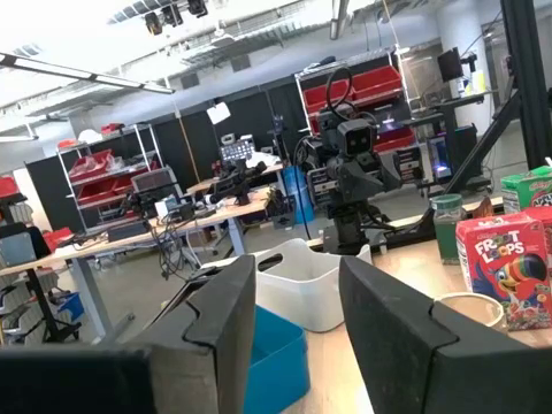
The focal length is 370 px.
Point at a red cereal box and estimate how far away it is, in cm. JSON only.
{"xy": [500, 242], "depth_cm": 40.0}
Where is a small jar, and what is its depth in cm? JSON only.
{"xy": [450, 213], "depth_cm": 57.9}
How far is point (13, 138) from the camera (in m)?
4.955
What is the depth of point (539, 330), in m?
0.396
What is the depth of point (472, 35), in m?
4.124
